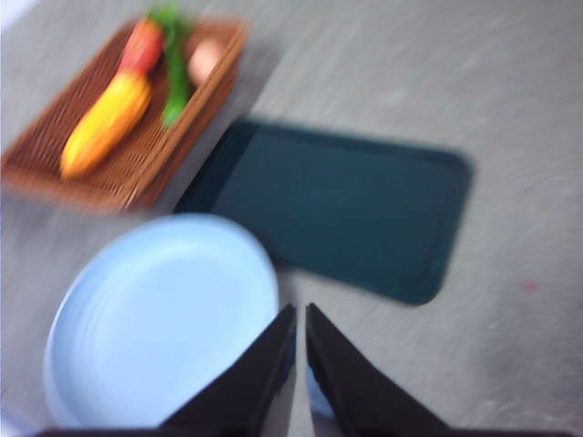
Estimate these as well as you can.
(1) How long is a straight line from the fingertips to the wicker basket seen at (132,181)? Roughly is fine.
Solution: 31 cm
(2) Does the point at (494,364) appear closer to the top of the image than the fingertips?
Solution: no
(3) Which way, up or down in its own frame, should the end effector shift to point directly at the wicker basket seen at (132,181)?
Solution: down
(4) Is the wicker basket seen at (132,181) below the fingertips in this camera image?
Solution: no
